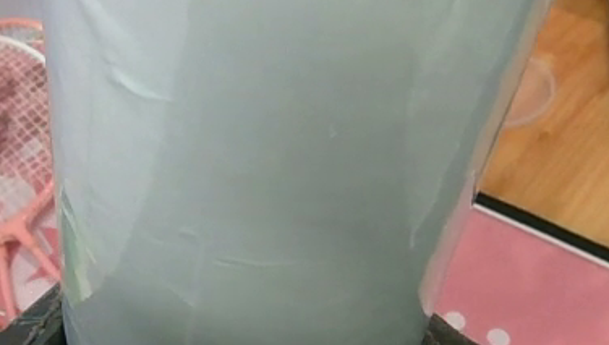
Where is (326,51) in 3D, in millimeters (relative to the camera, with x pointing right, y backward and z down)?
(2, -67, -11)

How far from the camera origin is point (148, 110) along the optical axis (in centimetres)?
7.2

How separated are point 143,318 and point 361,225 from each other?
0.030 meters

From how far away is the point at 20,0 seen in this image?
65.8cm

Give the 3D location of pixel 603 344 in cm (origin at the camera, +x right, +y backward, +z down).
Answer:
(15.3, -37.1, 8.9)

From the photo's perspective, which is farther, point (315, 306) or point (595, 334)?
point (595, 334)

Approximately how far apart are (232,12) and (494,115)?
0.112 feet

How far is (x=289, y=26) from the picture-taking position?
0.216 ft

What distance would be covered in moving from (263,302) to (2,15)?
656mm

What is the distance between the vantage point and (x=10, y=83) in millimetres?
552

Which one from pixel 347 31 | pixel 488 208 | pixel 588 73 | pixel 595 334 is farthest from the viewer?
pixel 588 73

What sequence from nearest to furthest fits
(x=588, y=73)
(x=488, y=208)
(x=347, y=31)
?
1. (x=347, y=31)
2. (x=488, y=208)
3. (x=588, y=73)

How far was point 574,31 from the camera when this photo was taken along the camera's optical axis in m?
0.526

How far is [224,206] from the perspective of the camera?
0.076 m

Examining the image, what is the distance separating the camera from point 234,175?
0.074 m

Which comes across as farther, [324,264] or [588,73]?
[588,73]

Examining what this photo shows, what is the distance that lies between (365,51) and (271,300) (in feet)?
0.105

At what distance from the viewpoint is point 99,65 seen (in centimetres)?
7.2

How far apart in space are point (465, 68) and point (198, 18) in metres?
0.028

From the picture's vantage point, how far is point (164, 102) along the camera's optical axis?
0.071m

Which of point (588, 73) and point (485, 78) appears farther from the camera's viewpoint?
point (588, 73)

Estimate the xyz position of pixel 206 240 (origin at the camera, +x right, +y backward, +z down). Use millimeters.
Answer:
(-11, -78, 8)

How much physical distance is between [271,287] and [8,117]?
51.6 cm
